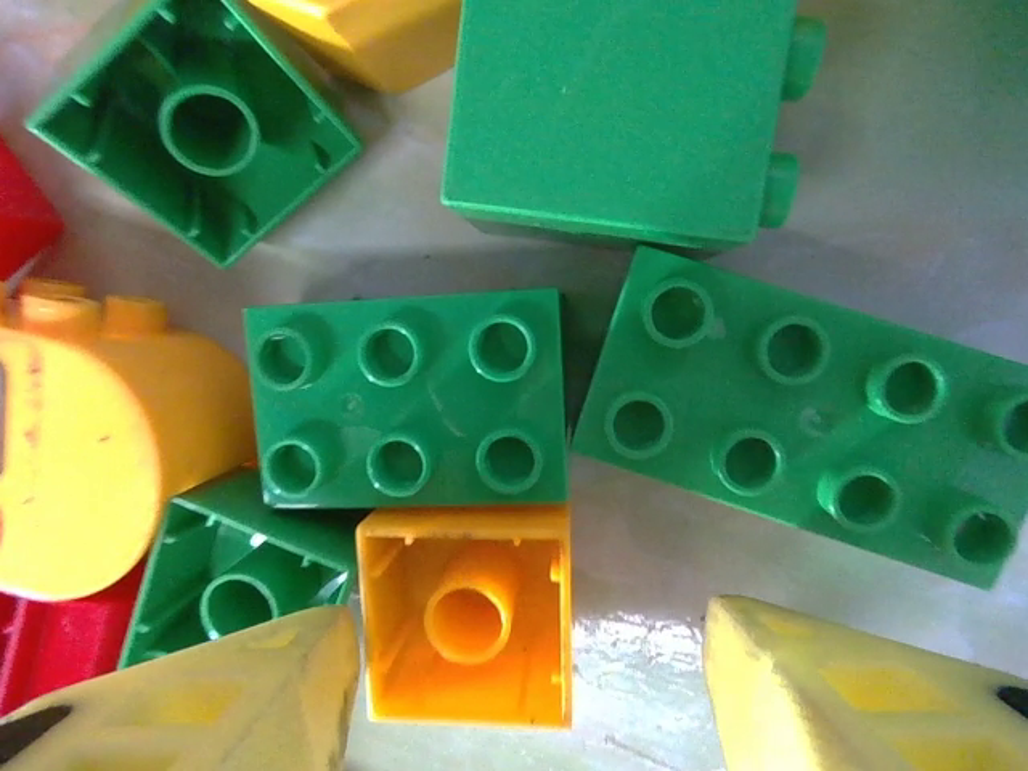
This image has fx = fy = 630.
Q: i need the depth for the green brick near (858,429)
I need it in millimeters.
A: 85
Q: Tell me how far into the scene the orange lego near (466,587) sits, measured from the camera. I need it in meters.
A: 0.094
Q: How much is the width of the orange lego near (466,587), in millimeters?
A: 31
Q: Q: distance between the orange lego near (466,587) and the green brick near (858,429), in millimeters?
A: 60
